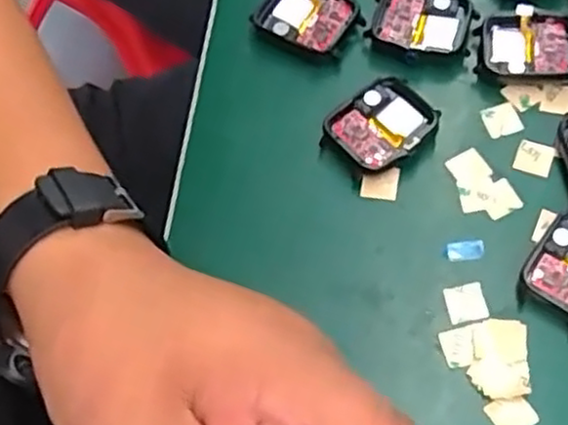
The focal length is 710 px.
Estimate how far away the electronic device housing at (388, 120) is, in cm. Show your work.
Edges: (414, 91), (350, 162)
Physical size ≈ 4.2 cm
Size in the image = √((414 − 350)² + (162 − 91)²) = 96 px
Distance = focal length × physical size ÷ size in the image = 710 × 4.2 ÷ 96 = 31.1 cm
